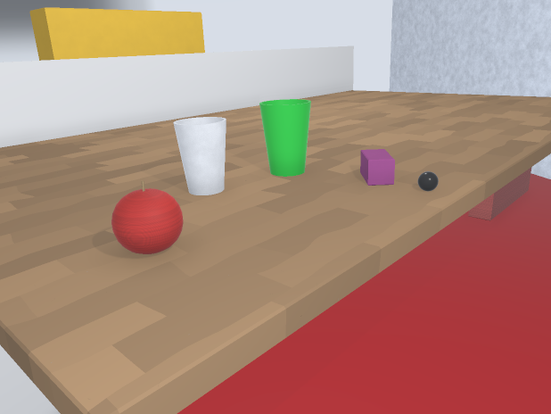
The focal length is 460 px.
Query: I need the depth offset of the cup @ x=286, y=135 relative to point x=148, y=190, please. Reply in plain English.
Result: It's 9.5 inches farther away.
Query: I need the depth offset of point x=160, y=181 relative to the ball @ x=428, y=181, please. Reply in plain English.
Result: It's 4.7 inches farther away.
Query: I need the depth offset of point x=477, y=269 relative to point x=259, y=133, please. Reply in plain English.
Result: It's 37.7 inches farther away.
